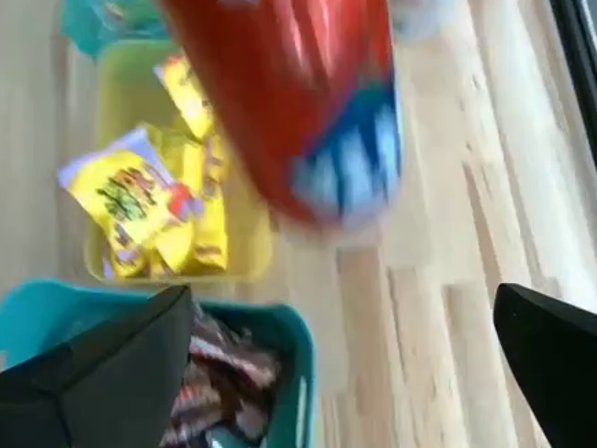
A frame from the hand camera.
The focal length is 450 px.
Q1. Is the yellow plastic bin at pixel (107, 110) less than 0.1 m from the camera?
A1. No

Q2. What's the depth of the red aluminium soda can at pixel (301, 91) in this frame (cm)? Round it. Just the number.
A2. 11

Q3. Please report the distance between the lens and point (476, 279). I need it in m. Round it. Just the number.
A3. 0.40

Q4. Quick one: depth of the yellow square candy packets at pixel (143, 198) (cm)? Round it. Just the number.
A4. 32

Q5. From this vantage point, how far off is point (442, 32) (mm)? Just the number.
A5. 456

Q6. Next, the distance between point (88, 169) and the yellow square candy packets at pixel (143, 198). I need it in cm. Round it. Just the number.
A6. 4

